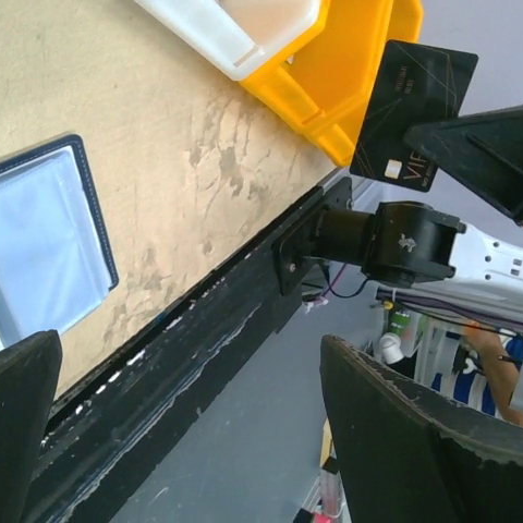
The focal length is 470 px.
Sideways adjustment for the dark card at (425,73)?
Looks like 13.9 centimetres right.
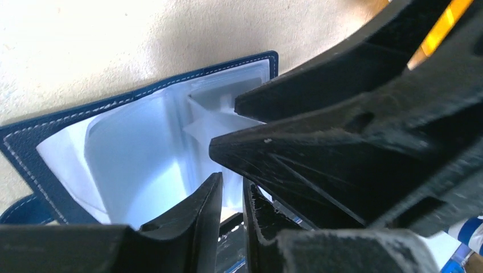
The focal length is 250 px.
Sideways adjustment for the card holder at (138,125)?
Looks like 5.4 centimetres left.
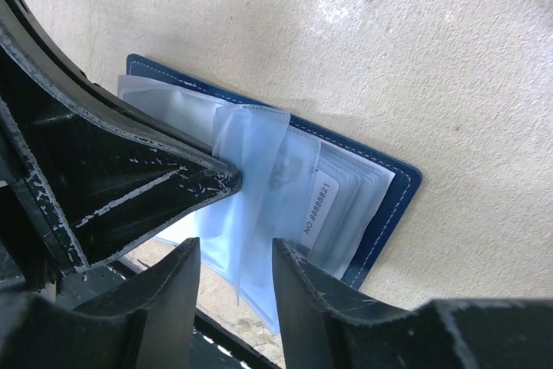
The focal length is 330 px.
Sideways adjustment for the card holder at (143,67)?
Looks like 5.2 centimetres left.
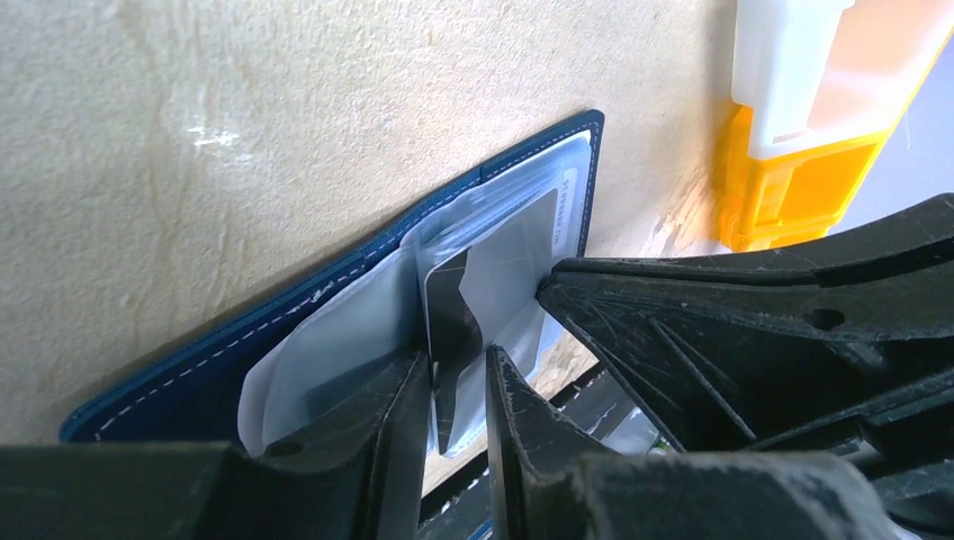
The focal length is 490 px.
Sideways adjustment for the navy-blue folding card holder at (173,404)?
Looks like 5.1 centimetres left.
